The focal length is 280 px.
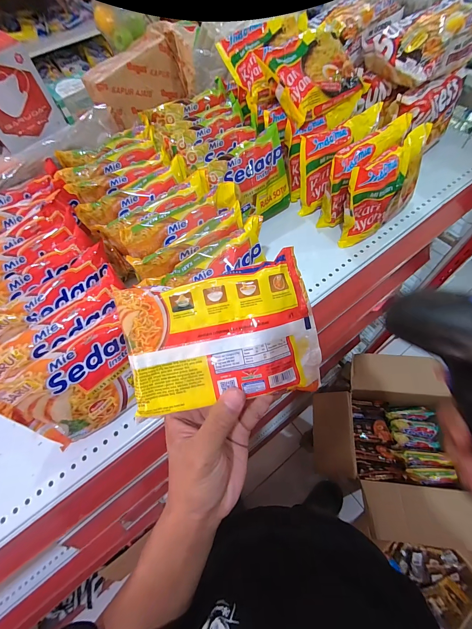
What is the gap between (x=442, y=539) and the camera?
634mm

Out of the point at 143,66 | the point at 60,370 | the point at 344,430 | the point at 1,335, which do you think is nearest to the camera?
the point at 60,370

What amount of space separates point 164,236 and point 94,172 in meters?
0.16

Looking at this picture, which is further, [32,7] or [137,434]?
[32,7]

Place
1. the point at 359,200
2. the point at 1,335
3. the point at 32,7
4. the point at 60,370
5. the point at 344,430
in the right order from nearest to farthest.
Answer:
the point at 60,370 → the point at 1,335 → the point at 359,200 → the point at 344,430 → the point at 32,7

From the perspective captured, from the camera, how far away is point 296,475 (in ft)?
4.19

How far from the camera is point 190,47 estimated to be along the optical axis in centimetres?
43.6

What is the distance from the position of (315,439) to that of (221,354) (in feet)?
2.44

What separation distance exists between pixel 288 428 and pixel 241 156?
4.102 ft

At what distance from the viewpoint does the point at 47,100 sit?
543 mm

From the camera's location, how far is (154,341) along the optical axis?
208 mm

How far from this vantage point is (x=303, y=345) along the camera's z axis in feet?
0.72

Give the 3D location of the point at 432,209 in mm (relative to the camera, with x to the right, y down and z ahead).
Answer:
(294, -157, 413)

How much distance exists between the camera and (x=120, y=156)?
0.38 meters

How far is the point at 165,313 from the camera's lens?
20.7 centimetres

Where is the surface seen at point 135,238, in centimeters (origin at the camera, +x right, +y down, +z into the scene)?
(-11.2, -8.5, 30.7)

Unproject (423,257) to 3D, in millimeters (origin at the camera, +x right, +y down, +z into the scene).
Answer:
(425, -130, 626)

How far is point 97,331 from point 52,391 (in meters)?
0.07

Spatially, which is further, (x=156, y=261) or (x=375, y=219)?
(x=375, y=219)

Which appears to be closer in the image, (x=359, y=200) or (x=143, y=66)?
(x=359, y=200)

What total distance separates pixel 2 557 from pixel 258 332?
33.3 cm

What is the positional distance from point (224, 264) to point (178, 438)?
0.17 m

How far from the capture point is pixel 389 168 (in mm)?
326
